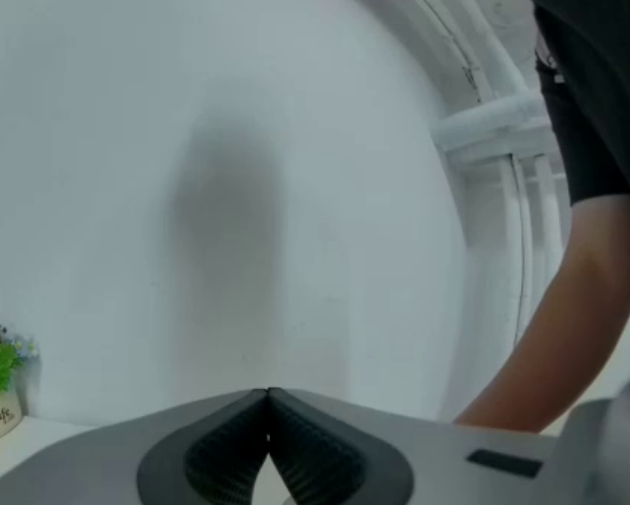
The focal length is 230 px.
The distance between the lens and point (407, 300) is 82.4 centimetres.
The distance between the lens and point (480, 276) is 132.5 centimetres.
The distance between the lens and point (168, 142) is 35.3 centimetres.
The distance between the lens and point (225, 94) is 43.9 centimetres.
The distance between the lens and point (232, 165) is 43.5 centimetres.
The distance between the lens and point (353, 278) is 63.2 centimetres.
